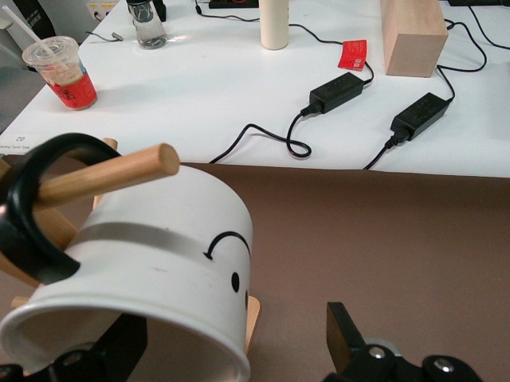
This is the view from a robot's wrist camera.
[request] Would the red drink cup go between two walls 50 mm apart? Answer yes or no.
[reply] no
[request] In three-dimensional space, how far apart are the wooden block at (412,36) and the red drink cup at (68,76), in mm?
[reply] Estimated: 677 mm.
